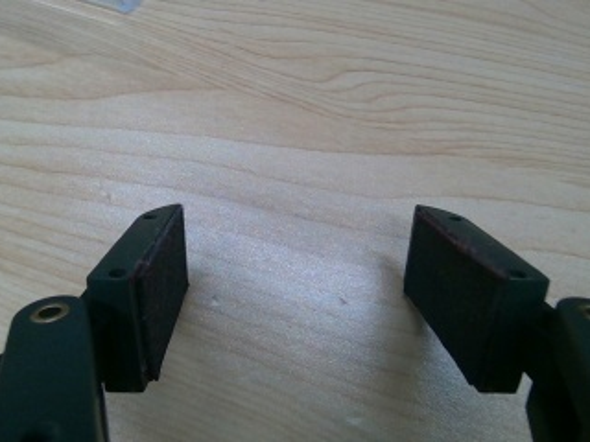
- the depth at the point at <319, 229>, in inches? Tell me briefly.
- Along the camera's viewing axis, the point at <319, 229> is 4.6in out.
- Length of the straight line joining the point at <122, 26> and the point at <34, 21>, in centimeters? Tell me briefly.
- Taking depth into account, the point at <122, 26> and the point at <34, 21> are 3.6cm apart.
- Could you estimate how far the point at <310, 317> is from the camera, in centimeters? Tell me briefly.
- Seen from the camera, the point at <310, 317> lies at a depth of 10.5cm.
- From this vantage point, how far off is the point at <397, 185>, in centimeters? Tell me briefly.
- From the viewpoint of this photo, the point at <397, 185> is 12.7cm away.
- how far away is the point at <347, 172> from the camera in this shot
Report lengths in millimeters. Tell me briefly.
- The estimated depth of the point at <347, 172> from the camera is 128mm.
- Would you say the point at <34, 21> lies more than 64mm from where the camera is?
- yes
